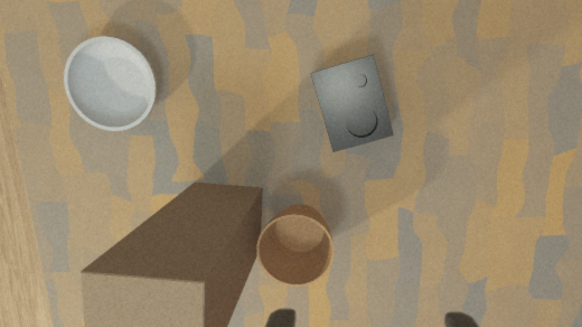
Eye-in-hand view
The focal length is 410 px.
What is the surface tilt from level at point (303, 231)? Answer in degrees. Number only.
0

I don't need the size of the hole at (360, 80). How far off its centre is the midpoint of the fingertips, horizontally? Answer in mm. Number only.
50

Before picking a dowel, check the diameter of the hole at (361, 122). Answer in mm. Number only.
30

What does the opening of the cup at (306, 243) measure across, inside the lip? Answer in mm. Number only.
71

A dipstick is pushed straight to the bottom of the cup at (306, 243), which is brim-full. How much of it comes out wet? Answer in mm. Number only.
57

